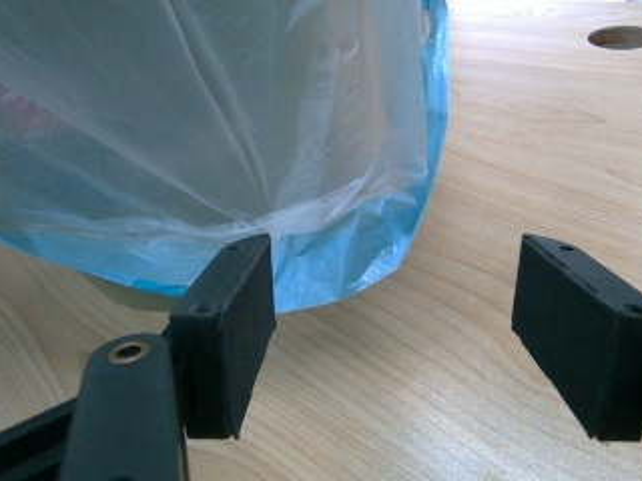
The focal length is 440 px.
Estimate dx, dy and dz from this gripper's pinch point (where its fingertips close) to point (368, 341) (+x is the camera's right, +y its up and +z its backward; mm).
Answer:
(2, -35, -67)

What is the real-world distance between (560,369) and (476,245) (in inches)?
5.07

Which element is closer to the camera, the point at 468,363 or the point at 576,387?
the point at 576,387

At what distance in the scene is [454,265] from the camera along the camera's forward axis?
0.647 feet

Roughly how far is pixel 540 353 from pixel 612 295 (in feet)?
0.077

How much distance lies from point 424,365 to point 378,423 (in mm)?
28

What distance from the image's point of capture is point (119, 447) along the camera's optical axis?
1.92 inches

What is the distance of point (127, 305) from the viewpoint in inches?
8.85

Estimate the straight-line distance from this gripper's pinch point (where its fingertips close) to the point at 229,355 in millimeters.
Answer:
52

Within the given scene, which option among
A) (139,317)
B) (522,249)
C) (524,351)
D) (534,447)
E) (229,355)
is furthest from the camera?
(139,317)

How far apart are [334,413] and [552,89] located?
267mm

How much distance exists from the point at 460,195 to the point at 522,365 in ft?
0.343

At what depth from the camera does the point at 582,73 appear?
0.298 metres

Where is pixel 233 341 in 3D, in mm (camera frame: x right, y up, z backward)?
(-14, -17, -75)

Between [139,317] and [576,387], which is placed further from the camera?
[139,317]

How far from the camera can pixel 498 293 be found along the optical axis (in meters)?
0.180

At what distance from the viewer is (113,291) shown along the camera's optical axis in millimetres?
227

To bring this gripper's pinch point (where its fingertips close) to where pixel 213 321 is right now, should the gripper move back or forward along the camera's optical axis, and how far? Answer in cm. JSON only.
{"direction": "back", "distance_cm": 4.2}

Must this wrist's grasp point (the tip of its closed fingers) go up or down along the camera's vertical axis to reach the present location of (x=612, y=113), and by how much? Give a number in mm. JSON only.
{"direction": "up", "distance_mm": 86}

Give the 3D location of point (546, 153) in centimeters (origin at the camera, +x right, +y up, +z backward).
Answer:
(13.0, 5.0, -24.0)

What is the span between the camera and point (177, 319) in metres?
0.070

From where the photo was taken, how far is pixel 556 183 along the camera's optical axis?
0.221m

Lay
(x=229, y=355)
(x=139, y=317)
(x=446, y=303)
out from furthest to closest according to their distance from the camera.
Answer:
(x=139, y=317) → (x=446, y=303) → (x=229, y=355)

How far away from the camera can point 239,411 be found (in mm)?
77

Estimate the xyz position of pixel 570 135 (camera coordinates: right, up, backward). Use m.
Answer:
(0.149, 0.063, -0.248)

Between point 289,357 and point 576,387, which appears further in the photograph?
point 289,357
